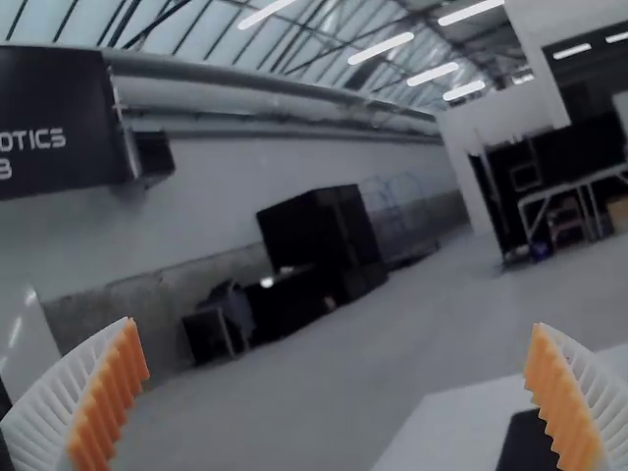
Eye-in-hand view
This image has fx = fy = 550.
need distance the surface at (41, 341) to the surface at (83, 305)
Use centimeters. 97.1
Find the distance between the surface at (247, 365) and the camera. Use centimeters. 649.9
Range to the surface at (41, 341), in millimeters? 5065
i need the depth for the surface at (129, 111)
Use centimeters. 670.7
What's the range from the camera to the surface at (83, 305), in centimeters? 596.5
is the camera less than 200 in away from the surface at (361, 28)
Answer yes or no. No
